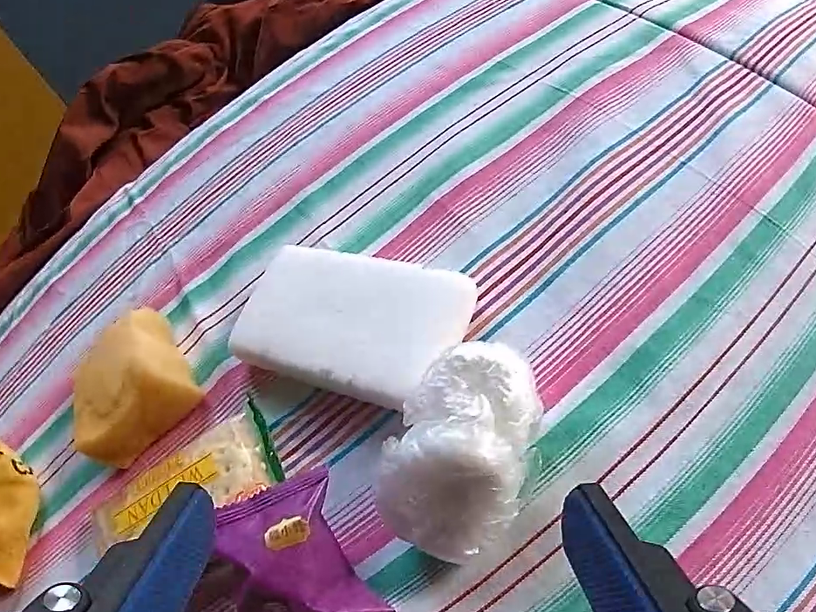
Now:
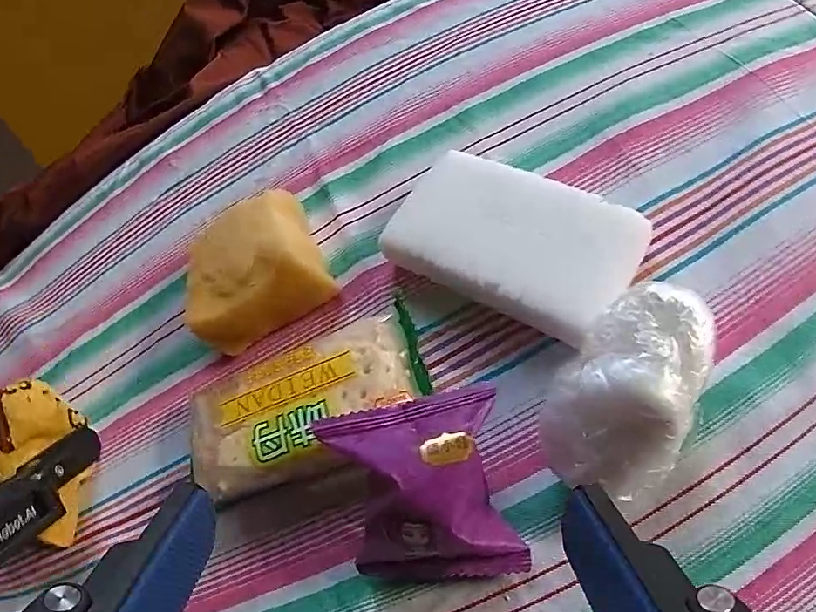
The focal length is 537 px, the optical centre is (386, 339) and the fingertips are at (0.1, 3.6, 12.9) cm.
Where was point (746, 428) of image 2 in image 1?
[594, 460]
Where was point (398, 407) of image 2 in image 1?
[248, 500]
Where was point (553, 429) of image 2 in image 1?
[384, 500]
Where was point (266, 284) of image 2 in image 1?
[133, 404]
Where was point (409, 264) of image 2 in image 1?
[258, 363]
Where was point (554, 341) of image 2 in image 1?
[393, 412]
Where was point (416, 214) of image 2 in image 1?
[256, 316]
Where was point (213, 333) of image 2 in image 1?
[98, 453]
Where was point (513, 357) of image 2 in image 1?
[359, 433]
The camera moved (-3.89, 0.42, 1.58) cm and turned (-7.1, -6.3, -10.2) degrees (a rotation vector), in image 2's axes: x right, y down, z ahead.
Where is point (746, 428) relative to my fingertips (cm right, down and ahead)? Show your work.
Same point in image 1: (594, 460)
Lens distortion: too large to triangulate
Estimated depth ~ 15.1 cm
Right of the camera ~ 12.3 cm
Down from the camera ~ 3.0 cm
Offset = (right, down, depth) - fingertips = (12.3, 3.0, 15.1) - (0.1, 3.6, 12.9) = (12.2, -0.6, 2.2) cm
If I closed now, would that point be between the fingertips? no
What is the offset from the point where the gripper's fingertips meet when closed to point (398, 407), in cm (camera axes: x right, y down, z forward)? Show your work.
Same point in image 1: (248, 500)
Lens distortion: too large to triangulate
Estimated depth ~ 16.7 cm
Right of the camera = (x - centre x) * depth / focal length = (398 - 386) * 16.7 / 537 = 0.4 cm
Down from the camera = (y - centre y) * depth / focal length = (407 - 339) * 16.7 / 537 = 2.1 cm
Offset = (right, down, depth) - fingertips = (0.4, 2.1, 16.7) - (0.1, 3.6, 12.9) = (0.3, -1.5, 3.8) cm
If I closed now, would that point be between the fingertips? no
